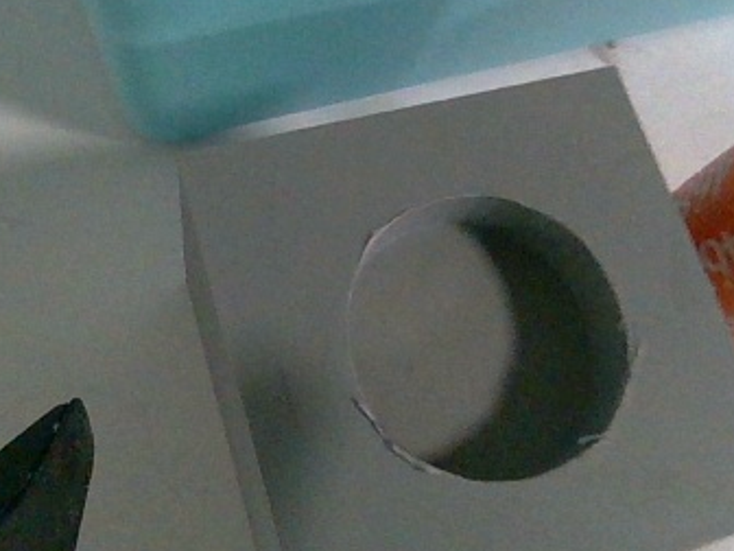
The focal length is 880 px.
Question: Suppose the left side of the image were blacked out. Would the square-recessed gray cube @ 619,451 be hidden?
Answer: no

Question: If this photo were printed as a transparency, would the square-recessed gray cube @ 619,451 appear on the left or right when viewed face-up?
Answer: right

